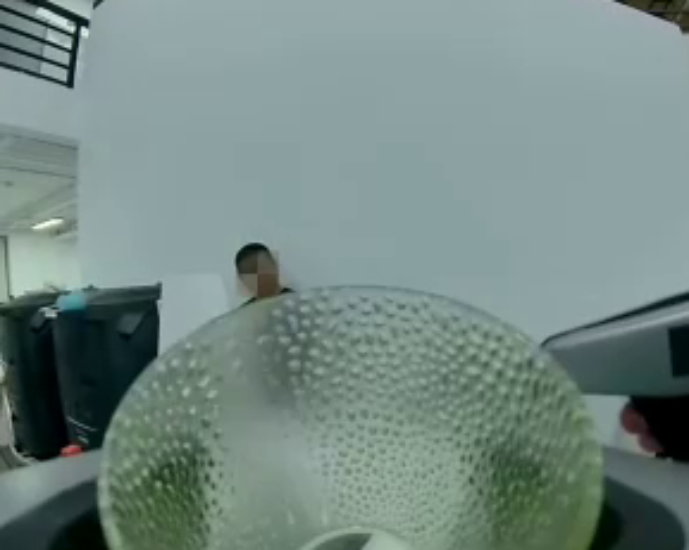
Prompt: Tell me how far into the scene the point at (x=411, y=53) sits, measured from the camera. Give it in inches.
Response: 57.9 inches

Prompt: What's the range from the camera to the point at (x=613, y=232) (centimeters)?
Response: 123.2 centimeters

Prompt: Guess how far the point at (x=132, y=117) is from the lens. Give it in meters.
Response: 2.166 meters

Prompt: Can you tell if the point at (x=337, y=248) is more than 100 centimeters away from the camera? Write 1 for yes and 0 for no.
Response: 1

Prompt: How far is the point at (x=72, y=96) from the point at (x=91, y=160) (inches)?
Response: 27.4 inches

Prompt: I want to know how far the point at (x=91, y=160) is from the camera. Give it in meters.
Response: 2.366 meters

